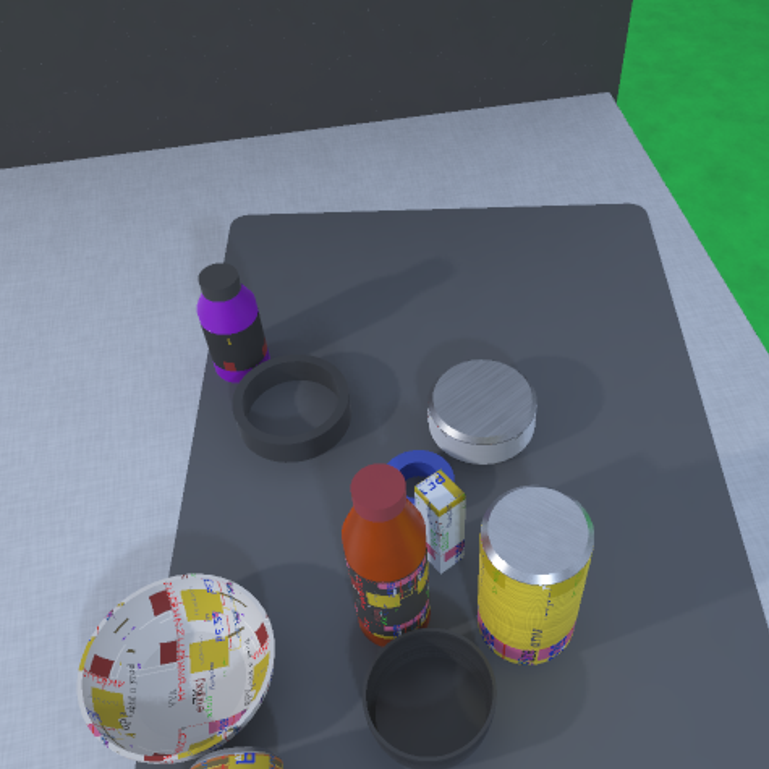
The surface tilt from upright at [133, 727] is 45°.
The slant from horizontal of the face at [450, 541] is 90°.
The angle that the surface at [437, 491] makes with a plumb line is 90°.
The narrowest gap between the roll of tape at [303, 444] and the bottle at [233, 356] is 0.9 cm.
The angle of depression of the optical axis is 50°.
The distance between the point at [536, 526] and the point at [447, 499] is 7.7 cm.
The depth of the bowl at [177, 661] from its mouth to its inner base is 3.6 cm.
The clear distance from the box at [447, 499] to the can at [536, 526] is 3.1 cm.
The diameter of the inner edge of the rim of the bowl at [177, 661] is 11.3 cm.
